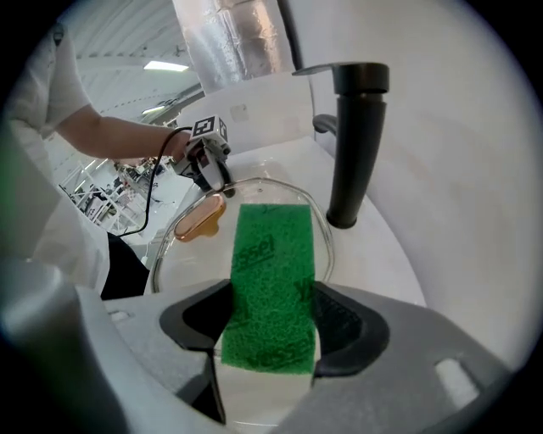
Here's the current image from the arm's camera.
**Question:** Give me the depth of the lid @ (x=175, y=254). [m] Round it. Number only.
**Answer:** 0.21

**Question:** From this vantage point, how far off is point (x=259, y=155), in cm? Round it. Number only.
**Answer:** 39

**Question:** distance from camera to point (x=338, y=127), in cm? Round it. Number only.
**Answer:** 9

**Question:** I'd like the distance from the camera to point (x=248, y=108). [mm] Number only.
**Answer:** 357

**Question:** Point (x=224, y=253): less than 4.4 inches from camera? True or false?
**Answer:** False.

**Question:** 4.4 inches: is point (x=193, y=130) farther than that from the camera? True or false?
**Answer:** True.

